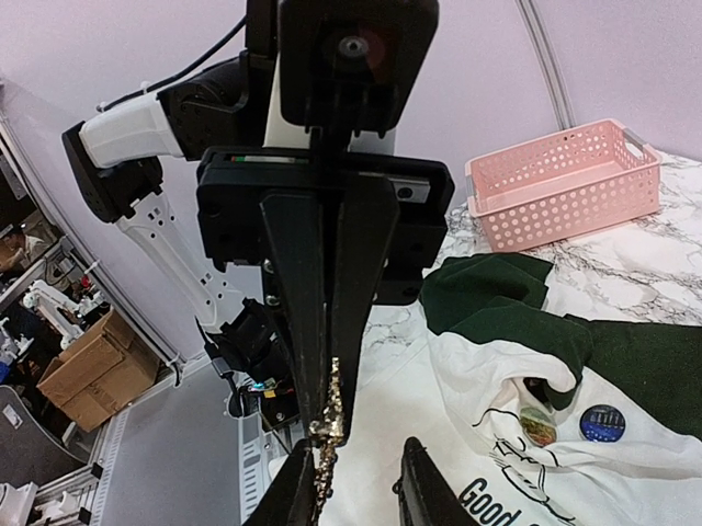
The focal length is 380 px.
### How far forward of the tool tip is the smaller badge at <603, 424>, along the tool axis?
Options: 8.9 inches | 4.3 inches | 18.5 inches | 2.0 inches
4.3 inches

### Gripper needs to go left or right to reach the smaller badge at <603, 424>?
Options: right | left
right

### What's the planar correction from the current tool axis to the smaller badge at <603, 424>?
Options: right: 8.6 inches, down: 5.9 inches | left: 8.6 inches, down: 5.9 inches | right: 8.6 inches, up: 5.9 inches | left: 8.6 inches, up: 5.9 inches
right: 8.6 inches, down: 5.9 inches

